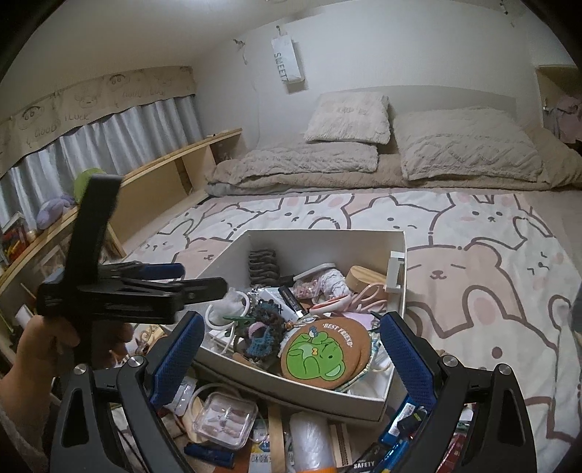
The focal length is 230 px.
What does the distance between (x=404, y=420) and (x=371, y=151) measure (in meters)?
0.92

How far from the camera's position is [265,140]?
1.35 m

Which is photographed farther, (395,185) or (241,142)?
(241,142)

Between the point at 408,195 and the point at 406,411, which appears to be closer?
the point at 406,411

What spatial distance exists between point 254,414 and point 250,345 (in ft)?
0.31

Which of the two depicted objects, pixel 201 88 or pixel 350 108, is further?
pixel 201 88

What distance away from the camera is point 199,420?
0.20m

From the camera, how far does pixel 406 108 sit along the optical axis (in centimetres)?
92.1

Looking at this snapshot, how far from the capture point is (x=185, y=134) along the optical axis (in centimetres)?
129.9

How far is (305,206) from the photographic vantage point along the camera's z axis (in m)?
0.77

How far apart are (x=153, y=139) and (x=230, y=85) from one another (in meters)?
0.59

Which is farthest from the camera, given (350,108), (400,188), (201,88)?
(201,88)

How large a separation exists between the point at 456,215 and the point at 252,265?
0.55 m

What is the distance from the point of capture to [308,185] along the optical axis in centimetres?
89.6

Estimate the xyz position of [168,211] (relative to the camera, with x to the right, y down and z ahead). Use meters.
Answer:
(-0.668, -0.142, 1.103)

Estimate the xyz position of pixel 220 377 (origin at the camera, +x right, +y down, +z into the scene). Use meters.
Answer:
(-0.099, 0.194, 0.258)

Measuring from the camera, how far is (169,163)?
3.778 ft

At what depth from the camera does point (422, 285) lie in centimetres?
35.4

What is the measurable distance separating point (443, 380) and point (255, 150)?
1108mm

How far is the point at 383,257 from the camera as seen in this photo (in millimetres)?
349

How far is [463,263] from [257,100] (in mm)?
1353

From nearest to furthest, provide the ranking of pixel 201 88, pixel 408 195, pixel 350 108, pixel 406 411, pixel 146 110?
pixel 406 411, pixel 408 195, pixel 350 108, pixel 146 110, pixel 201 88

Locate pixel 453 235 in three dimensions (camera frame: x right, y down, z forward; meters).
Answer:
(0.388, -0.009, 0.441)
